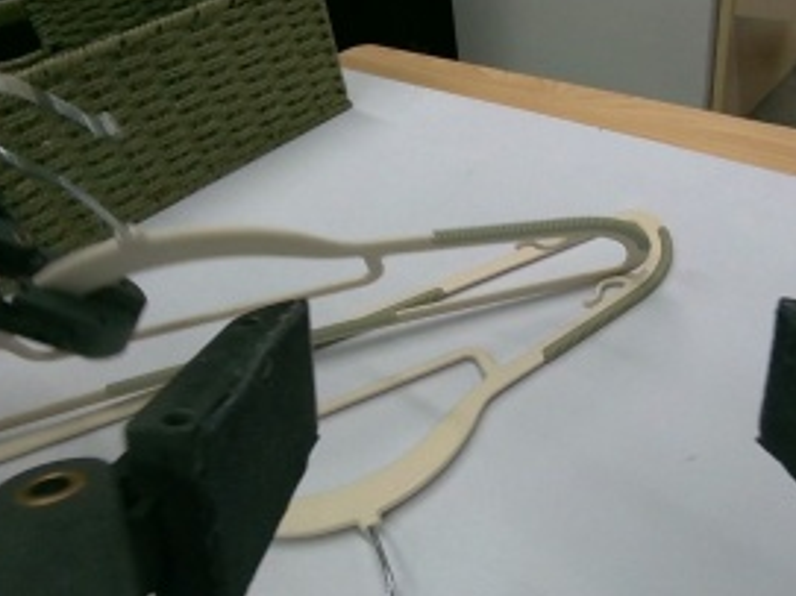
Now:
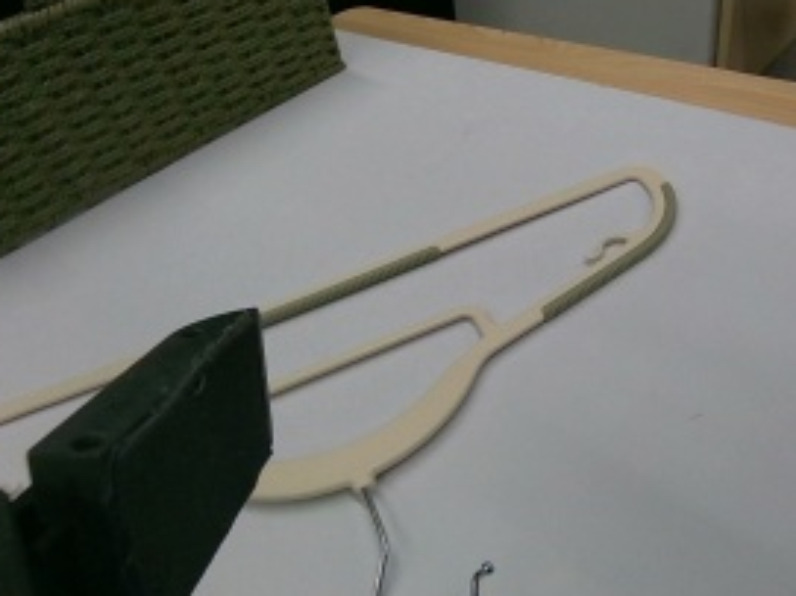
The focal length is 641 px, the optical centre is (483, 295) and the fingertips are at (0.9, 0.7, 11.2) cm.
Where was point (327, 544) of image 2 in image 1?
[335, 583]
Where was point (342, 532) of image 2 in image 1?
[349, 571]
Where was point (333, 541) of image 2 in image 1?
[340, 580]
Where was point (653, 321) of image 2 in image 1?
[650, 363]
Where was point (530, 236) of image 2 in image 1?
[530, 279]
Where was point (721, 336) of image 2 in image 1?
[714, 378]
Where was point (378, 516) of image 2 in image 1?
[384, 554]
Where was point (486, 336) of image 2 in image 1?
[488, 376]
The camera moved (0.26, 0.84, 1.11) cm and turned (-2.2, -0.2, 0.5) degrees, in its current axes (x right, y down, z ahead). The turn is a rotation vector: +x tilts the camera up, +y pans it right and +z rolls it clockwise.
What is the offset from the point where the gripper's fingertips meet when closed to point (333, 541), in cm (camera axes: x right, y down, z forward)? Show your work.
Same point in image 1: (340, 580)
Lens distortion: small
With the camera's turn undone = (340, 580) rotated by (2.2, 0.2, -0.5) degrees = (347, 552)
Disparity in x = 347 − 333 = 14 px
Pixels from centre = 347 − 483 = -136 px
Depth = (focal length × move right − pixels from centre × move ahead) / disparity = (641 × 0.26 − (-136) × 1.11) / 14 = (166.66 − (-150.96)) / 14 = 317.62 / 14 = 22.7 cm
Right of the camera = (x − centre x) × depth / focal length = (333 − 483) × 22.7 / 641 = -5.3 cm
Down from the camera = (y − centre y) × depth / focal length = (541 − 295) × 22.7 / 641 = 8.7 cm
Offset = (right, down, depth) − fingertips = (-5.3, 8.7, 22.7) − (0.9, 0.7, 11.2) = (-6.2, 8.0, 11.5) cm
Would the fingertips close on that exact spot? no
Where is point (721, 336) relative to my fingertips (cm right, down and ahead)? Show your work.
Same point in image 1: (714, 378)
Lens distortion: small, but there's too little parallax to triangulate reliably
Depth by eye ≈ 27.2 cm
Right of the camera = (x − centre x) × depth / focal length = (721 − 483) × 27.2 / 641 = 10.1 cm
Down from the camera = (y − centre y) × depth / focal length = (336 − 295) × 27.2 / 641 = 1.7 cm
Offset = (right, down, depth) − fingertips = (10.1, 1.7, 27.2) − (0.9, 0.7, 11.2) = (9.2, 1.0, 16.0) cm
Would the fingertips close on that exact spot? no
